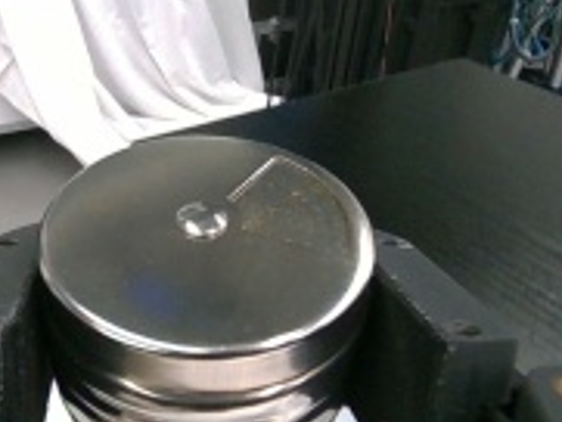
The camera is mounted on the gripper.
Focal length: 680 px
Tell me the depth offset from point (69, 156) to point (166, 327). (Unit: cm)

Approx. -184.9 cm

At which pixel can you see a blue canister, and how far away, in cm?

This photo doesn't show any blue canister.

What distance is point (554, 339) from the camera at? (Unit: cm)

Approx. 20.3 cm

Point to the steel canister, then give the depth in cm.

(203, 367), 7.4 cm

